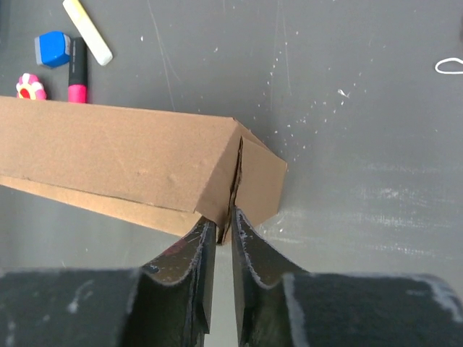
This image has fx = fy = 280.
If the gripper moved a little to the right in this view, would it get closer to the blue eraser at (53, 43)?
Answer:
no
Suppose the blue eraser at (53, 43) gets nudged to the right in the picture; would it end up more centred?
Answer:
yes
